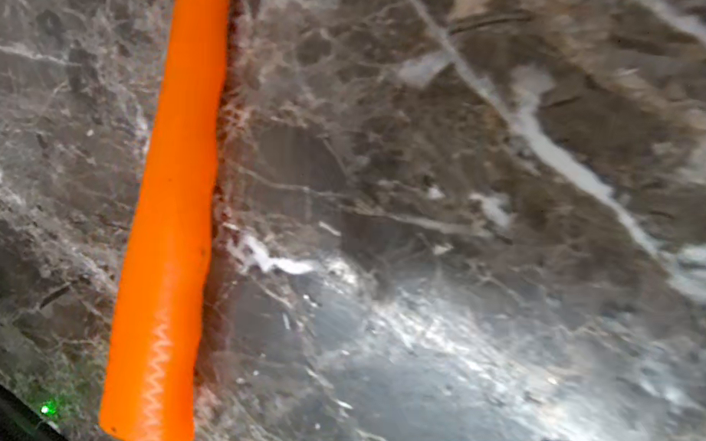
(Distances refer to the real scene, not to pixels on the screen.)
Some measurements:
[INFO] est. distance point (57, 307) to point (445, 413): 0.144 m.
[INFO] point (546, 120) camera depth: 0.137 m.
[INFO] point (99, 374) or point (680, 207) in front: Point (680, 207).
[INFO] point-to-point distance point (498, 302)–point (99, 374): 0.146 m.
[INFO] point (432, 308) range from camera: 0.156 m.
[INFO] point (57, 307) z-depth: 0.192 m.
